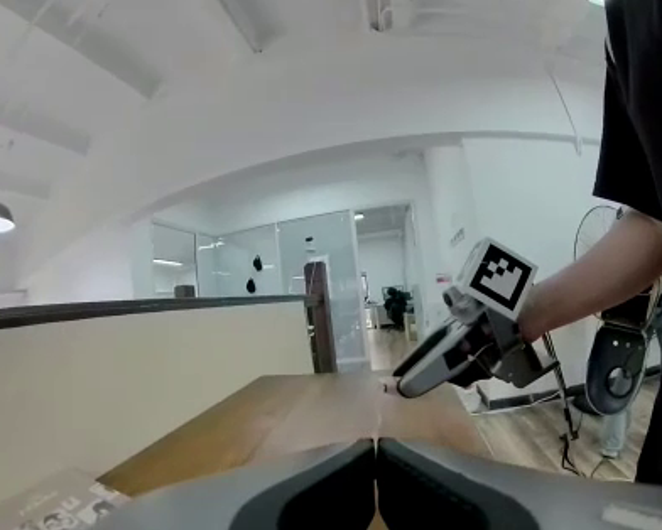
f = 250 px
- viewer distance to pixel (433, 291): 303 cm
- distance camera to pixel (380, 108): 200 cm
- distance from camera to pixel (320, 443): 35 cm
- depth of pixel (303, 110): 218 cm
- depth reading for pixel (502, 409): 151 cm
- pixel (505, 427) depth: 129 cm
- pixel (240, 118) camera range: 234 cm
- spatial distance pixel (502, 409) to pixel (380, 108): 266 cm
